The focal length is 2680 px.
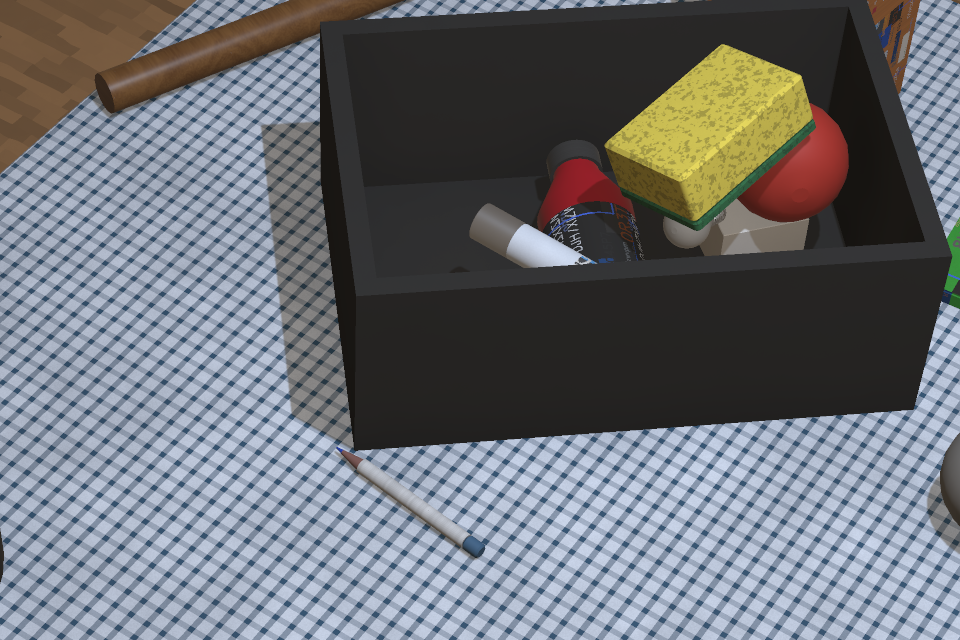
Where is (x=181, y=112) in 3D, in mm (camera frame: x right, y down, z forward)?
(-174, -121, 1562)

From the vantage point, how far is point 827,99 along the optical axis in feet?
4.983

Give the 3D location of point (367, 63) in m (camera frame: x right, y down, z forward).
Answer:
(-0.061, -0.139, 1.453)

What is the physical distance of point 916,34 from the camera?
1634 millimetres

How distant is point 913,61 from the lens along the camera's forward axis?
161.8cm

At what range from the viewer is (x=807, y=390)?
141.0cm

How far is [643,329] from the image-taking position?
135.6cm

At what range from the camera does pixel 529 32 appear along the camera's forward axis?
1.451m

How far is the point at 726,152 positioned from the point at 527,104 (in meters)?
0.161

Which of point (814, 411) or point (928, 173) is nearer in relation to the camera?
point (814, 411)

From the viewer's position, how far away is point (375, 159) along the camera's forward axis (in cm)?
150.8

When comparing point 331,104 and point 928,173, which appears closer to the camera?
point 331,104

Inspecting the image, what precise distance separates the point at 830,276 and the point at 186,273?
0.363 meters

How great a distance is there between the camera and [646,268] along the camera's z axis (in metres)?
1.330

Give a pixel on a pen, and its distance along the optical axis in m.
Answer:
(415, 504), 1.367 m

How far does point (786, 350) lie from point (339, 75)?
27.5cm

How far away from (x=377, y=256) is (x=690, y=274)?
22.7 centimetres

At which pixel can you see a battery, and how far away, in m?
[520,240], 1.401 m
